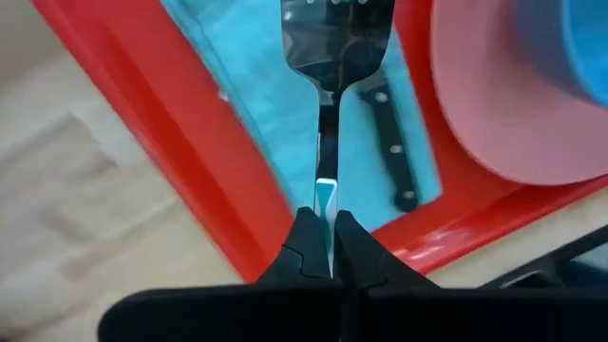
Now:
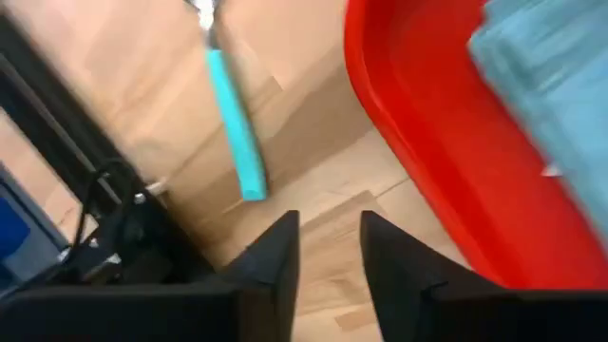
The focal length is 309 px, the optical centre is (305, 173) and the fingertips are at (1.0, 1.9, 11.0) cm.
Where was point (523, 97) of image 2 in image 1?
[190, 25]
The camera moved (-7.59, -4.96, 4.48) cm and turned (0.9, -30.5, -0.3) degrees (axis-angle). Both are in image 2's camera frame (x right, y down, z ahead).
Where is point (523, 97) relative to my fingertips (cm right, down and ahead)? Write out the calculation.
Same point in image 1: (190, 25)
Lens distortion: small
With the camera's turn undone = (190, 25) rotated by (-0.9, 30.5, 0.3) degrees = (361, 38)
Shift in x = 361 − 523 = -162 px
Pixels from centre = 361 − 305 = 56 px
Depth = (focal length × move right − pixels from centre × move ahead) / shift = (309 × (-7.59) − 56 × 4.48) / (-162) = (-2345.31 − 250.88) / (-162) = -2596.19 / (-162) = 16.0 cm
Right of the camera = (x − centre x) × depth / focal length = (523 − 305) × 16.0 / 309 = 11.3 cm
Down from the camera = (y − centre y) × depth / focal length = (97 − 173) × 16.0 / 309 = -3.9 cm
From the fingertips = (right, down, depth) − fingertips = (11.3, -3.9, 16.0) − (1.0, 1.9, 11.0) = (10.3, -5.8, 5.0) cm
Between the fingers? no
